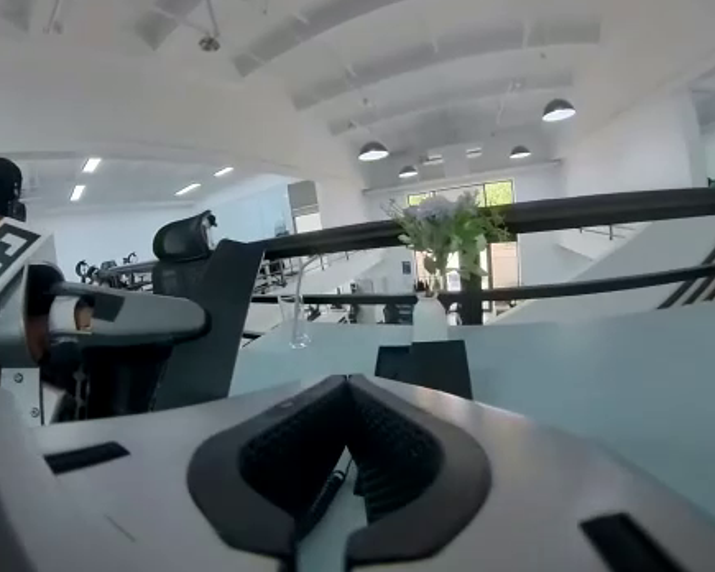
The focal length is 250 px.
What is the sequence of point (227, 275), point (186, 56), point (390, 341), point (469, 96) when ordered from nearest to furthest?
point (227, 275)
point (390, 341)
point (186, 56)
point (469, 96)

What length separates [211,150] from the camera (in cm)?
319.1

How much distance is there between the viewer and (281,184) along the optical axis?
5.45 metres

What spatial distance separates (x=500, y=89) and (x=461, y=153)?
2000 mm

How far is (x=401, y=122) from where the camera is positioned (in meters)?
5.10

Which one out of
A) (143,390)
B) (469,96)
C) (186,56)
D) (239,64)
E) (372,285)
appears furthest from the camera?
(372,285)

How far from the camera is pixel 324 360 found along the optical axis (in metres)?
0.54

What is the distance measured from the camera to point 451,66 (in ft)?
10.32

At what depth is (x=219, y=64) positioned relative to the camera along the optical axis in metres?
2.55

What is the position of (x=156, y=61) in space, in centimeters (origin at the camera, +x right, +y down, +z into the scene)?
(-264.7, -283.9, 188.3)

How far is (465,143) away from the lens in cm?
525.5

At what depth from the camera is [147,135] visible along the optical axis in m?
2.32

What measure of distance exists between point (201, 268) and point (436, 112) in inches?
234.44

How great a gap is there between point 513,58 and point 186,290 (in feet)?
17.35

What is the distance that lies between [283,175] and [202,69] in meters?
2.55

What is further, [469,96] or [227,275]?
[469,96]

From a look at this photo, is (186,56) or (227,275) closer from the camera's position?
(227,275)

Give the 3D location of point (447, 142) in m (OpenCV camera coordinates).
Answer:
(2.267, -3.496, 5.305)

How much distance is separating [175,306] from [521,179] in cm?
742.6

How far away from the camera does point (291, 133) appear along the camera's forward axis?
4.39m

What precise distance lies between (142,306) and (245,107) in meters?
4.77

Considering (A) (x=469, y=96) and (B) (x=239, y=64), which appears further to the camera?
(A) (x=469, y=96)

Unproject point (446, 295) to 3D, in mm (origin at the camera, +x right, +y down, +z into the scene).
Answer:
(255, 29, 697)
